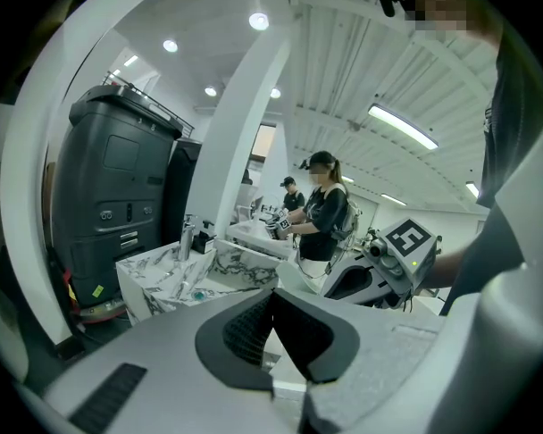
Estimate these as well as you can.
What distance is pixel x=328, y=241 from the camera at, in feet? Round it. It's roughly 3 ft from the lens.
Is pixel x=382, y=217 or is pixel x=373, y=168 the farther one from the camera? Pixel x=382, y=217, it's more distant.
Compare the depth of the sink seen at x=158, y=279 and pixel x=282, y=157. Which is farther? I'd go with pixel x=282, y=157.
